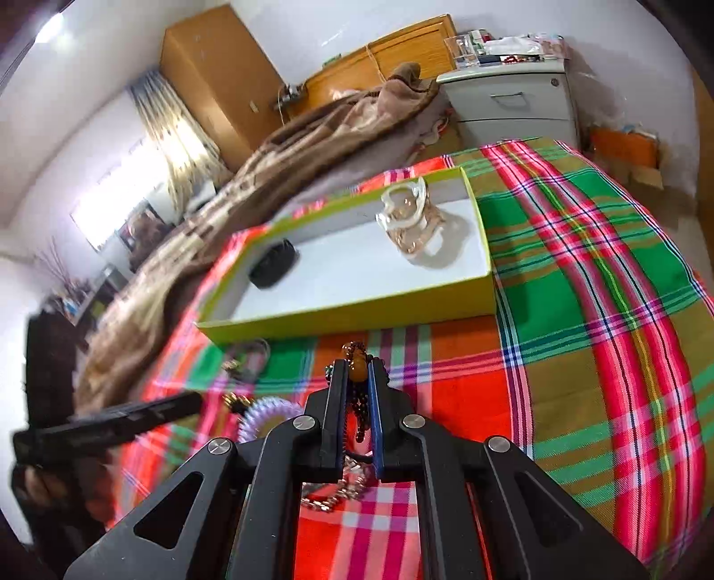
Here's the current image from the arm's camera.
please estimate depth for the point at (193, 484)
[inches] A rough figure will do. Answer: 2 in.
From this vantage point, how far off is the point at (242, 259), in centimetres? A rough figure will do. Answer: 33 cm.
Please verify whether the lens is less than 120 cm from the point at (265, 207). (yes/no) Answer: Yes.
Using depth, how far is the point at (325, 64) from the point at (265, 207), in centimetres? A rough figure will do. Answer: 137 cm.
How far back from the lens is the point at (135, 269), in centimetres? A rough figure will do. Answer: 169 cm.
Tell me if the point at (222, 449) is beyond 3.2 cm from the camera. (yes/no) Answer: Yes.
